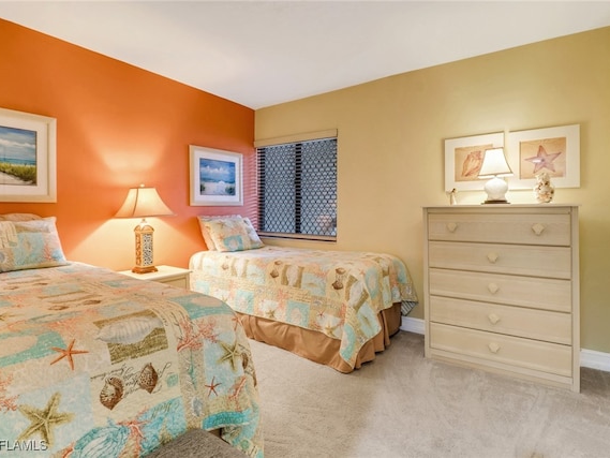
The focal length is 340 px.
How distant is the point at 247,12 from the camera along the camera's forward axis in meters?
2.19

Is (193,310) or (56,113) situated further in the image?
(56,113)

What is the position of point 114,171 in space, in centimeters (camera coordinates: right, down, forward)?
(-159, -49, 289)

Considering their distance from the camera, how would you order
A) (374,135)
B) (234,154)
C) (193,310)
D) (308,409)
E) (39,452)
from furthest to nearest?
(234,154) > (374,135) > (308,409) > (193,310) > (39,452)

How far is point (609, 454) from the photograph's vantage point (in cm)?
147

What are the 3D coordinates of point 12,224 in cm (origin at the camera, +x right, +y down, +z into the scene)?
(-174, -3, 207)

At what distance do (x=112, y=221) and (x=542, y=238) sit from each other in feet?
10.5

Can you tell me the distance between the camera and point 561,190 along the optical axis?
7.81 feet

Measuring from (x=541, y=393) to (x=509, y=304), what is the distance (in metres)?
0.53

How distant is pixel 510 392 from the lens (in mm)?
1994

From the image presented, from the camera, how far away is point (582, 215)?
2.32 meters

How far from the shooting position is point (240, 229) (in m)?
3.59

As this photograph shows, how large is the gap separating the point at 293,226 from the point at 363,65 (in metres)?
1.85

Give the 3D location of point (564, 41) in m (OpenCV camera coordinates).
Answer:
(1.86, -1.34, 2.36)

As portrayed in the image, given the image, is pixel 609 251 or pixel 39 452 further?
pixel 609 251

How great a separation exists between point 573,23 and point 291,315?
282 cm

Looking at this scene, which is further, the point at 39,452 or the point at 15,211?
the point at 15,211

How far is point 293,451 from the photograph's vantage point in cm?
155

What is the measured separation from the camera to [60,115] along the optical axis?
257 cm

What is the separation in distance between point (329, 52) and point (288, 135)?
1.26 meters

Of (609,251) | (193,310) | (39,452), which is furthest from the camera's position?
(609,251)

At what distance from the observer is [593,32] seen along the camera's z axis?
7.43 feet

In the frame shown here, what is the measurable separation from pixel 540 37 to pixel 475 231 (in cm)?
150
